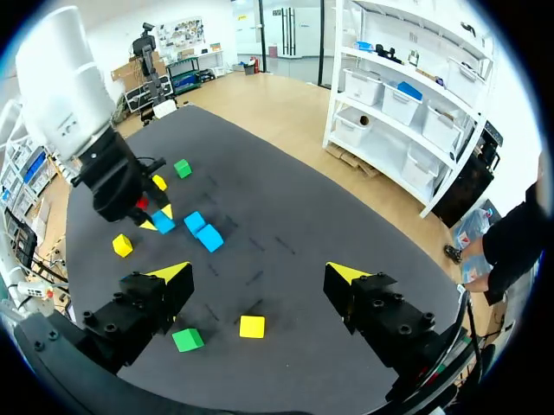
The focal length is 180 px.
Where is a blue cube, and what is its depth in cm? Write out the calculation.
Position in the image: (210, 238)
Opposite edges: (202, 229), (217, 247)
Size in the image = √((217 - 202)² + (247 - 229)²) = 23 px
Physical size ≈ 3.8 cm
Distance = focal length × physical size / size in the image = 180 × 3.8 / 23 = 29.7 cm
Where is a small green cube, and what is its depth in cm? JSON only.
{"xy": [187, 341], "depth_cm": 17.7}
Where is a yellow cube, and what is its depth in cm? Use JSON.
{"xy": [253, 326], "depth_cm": 19.5}
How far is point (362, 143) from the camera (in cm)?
134.8
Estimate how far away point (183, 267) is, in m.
0.090
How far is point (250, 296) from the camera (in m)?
0.249
